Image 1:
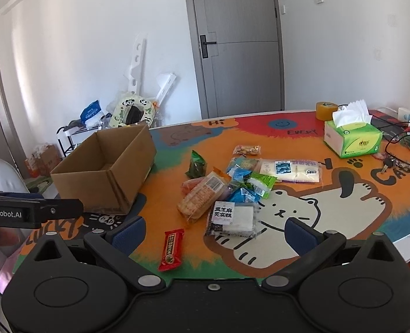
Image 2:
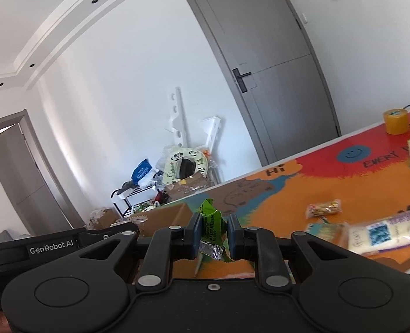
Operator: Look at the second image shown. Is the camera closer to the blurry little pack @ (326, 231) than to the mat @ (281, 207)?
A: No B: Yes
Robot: B
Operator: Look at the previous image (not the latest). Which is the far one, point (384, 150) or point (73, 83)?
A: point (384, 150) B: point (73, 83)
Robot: B
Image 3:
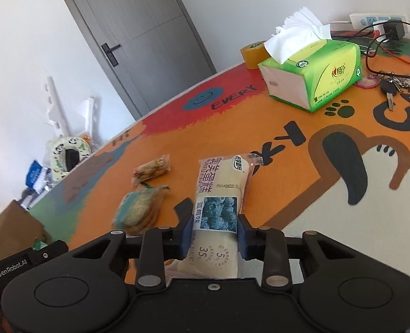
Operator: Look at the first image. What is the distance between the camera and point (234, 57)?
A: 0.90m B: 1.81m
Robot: B
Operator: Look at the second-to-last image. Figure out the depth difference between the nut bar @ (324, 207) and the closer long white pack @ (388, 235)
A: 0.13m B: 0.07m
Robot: A
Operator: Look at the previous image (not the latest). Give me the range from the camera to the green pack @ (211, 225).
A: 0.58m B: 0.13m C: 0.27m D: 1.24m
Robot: B
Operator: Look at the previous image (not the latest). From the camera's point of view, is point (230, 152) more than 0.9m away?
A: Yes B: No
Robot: A
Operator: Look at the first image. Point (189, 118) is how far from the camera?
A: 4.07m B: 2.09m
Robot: B
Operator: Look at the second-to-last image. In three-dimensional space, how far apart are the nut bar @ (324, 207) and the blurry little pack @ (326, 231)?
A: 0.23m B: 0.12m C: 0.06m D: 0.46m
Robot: C
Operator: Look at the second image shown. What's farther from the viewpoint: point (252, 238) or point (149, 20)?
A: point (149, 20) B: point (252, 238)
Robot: A
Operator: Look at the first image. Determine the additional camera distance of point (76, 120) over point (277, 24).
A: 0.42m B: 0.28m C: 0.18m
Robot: A
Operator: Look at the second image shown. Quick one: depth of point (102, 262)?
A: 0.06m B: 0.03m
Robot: A
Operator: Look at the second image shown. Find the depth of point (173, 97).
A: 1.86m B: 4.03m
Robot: A
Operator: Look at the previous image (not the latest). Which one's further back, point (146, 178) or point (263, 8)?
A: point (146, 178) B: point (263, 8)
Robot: A
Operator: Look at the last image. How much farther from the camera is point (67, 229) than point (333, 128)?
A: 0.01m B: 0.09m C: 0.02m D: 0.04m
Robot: B
